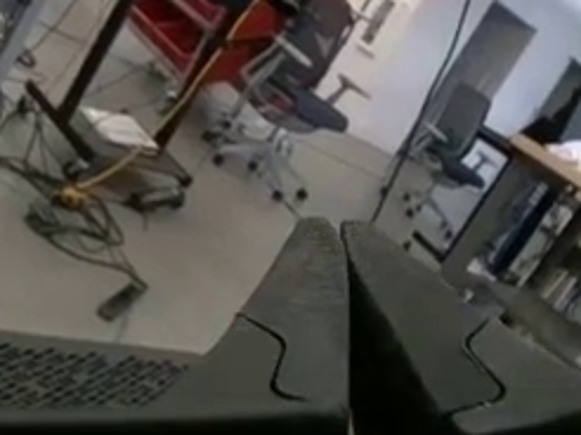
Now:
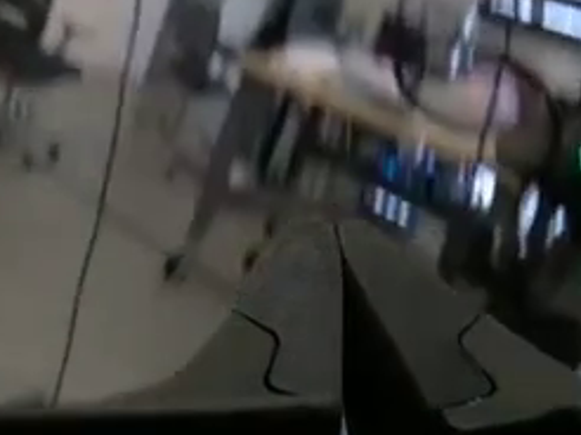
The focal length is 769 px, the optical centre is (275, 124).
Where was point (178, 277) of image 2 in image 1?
hidden
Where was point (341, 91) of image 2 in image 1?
out of view
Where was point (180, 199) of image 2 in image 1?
hidden
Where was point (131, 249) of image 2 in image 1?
hidden
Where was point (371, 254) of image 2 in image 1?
on the gripper
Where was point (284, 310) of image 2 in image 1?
on the gripper
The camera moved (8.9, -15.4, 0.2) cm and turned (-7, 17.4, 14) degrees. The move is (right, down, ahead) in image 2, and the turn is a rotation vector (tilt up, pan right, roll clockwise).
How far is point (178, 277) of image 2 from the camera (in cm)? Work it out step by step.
In image 1: hidden, so can't triangulate
Depth by eye ≈ 345.4 cm
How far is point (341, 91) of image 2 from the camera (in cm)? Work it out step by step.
In image 1: out of view, so can't triangulate
Depth by eye ≈ 319.6 cm
